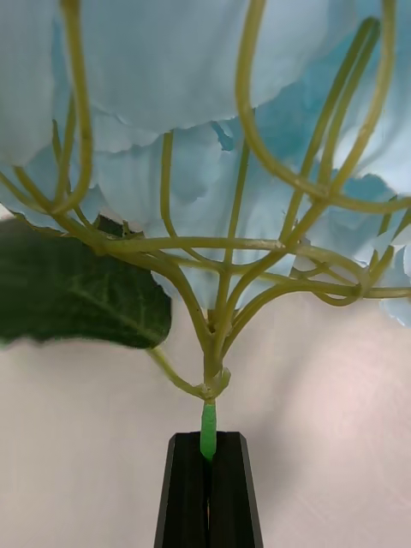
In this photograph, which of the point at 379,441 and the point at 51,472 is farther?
the point at 51,472

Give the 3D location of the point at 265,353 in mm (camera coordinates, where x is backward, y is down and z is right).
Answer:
(-125, 29, 24)

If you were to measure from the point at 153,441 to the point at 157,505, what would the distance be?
0.028 meters

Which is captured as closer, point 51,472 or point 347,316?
point 347,316

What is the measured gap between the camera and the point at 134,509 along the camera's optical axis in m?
0.139

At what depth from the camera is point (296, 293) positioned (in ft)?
0.396

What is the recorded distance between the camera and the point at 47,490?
5.72 inches

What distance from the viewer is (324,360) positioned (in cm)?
12.2

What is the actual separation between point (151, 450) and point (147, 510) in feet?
0.088

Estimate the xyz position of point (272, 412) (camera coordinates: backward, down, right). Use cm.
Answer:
(-12.7, 5.2, 2.7)

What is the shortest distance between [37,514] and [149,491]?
2.15 inches

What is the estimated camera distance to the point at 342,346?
0.395ft

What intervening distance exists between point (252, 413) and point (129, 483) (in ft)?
0.198

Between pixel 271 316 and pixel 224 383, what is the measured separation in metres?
0.030

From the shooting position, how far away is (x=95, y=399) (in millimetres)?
138

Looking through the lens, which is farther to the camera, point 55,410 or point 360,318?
point 55,410

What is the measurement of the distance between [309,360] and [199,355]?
0.041 meters

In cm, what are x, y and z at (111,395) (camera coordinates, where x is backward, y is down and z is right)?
(-13.6, 4.9, -3.6)

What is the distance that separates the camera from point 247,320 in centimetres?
12.1

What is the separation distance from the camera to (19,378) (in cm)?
14.3

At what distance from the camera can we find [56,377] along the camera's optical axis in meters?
0.140
